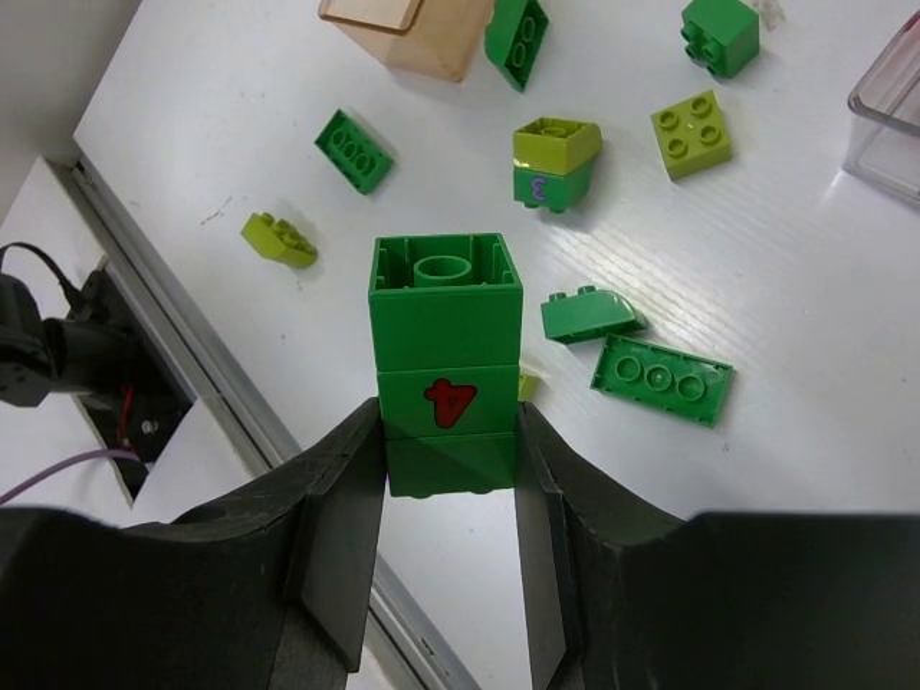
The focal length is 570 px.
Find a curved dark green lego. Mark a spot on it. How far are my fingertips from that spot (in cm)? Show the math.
Where the fingertips would meet: pixel (450, 413), depth ≈ 14.9 cm
Curved dark green lego: pixel (347, 144), depth ≈ 39.9 cm
Forward = object depth − fingertip depth = 39.9 − 14.9 = 25.0 cm
Right of the fingertips ≈ -8.3 cm
Down from the fingertips ≈ -15.9 cm
Distance = √(forward² + right² + down²) = √(25.0² + (-8.3)² + (-15.9)²) = 30.8 cm
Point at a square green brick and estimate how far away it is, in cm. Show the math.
Location: (695, 143)
Edge pixels: (660, 147), (724, 123)
Span in pixels = √((724 − 660)² + (147 − 123)²) = 68 px
Actual span ≈ 3.2 cm
Distance = focal length × actual span / span in pixels = 570 × 3.2 / 68 = 26.8 cm
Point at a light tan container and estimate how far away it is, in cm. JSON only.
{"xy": [426, 36], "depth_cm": 33.1}
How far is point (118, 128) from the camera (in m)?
0.564
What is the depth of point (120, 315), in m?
0.513
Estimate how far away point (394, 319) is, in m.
0.115
